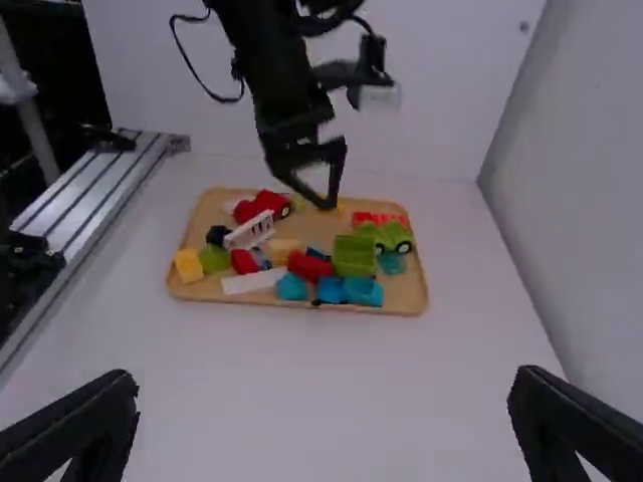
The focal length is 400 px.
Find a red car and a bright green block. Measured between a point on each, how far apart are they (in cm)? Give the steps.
Red car: at (266, 200), depth ≈ 68.2 cm
Bright green block: at (213, 256), depth ≈ 57.2 cm
Gap across the image ≈ 11.3 cm
Depth gap = 68.2 − 57.2 = 11.0 cm
Straight-line distance = √(gap across the image² + depth gap²) = √(11.3² + 11.0²) = 15.8 cm
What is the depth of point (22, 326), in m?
0.451
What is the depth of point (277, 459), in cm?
39.9
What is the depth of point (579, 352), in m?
0.523
